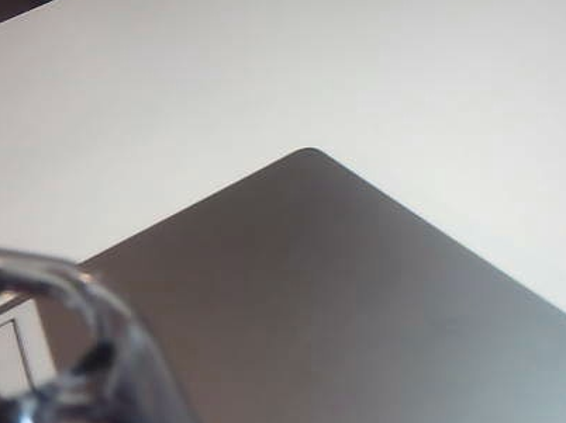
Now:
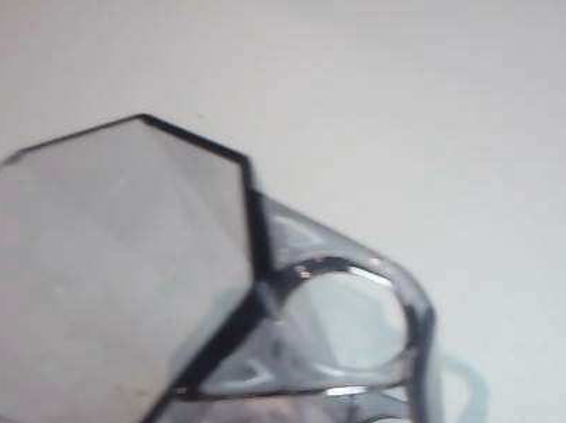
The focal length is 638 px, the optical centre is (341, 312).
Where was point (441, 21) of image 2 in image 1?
out of view
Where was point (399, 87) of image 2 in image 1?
out of view
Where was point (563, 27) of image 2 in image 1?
out of view
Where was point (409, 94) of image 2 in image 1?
out of view
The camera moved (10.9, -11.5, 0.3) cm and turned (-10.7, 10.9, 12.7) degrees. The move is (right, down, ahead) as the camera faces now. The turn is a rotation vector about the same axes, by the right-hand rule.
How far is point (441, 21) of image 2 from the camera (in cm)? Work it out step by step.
Match in image 1: out of view, so can't triangulate
Depth by eye ≈ 29.1 cm
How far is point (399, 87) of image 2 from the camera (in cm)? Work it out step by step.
Match in image 1: out of view, so can't triangulate
Depth by eye ≈ 27.6 cm
